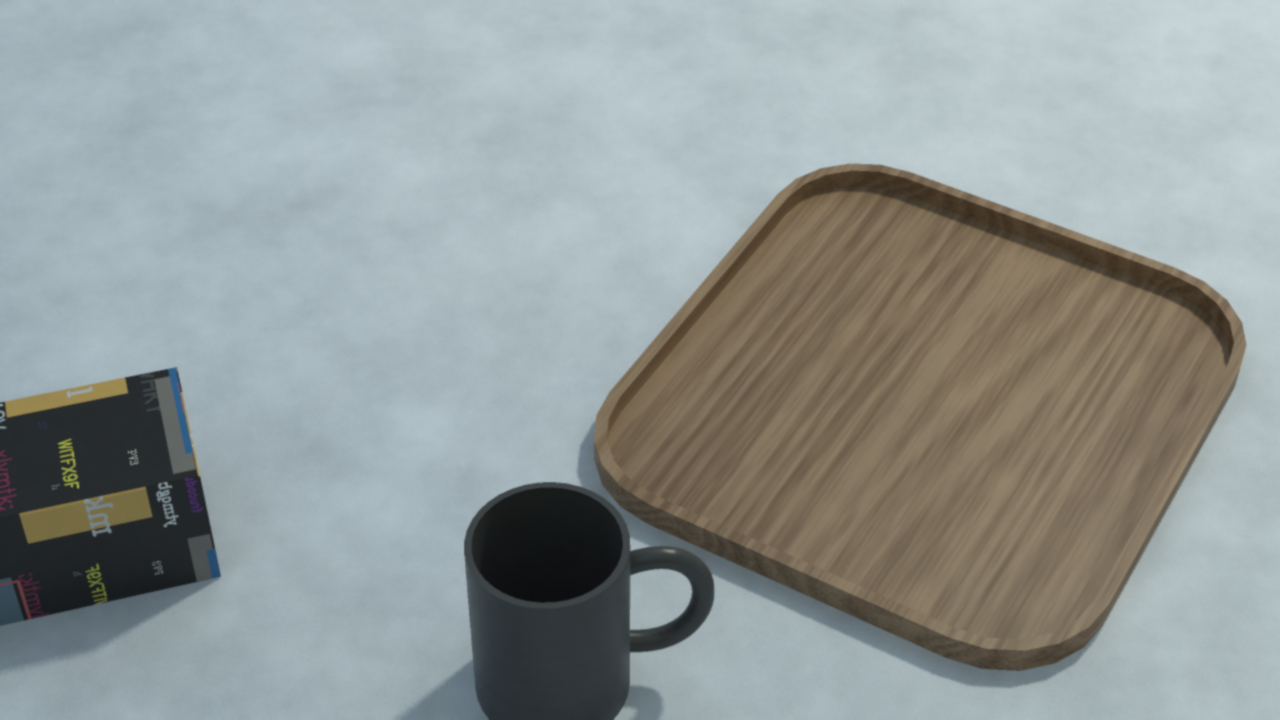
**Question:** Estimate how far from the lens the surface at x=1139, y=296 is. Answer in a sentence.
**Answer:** I'd say 43.9 inches.

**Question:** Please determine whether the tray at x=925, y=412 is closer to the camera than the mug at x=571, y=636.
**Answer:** No.

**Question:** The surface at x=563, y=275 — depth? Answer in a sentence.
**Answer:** It's 44.4 inches away.

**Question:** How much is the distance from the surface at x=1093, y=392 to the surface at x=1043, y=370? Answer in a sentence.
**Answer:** I get 1.1 inches.

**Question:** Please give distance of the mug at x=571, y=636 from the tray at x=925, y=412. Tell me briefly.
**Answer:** Estimated: 10.5 inches.

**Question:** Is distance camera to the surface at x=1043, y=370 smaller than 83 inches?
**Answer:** Yes.

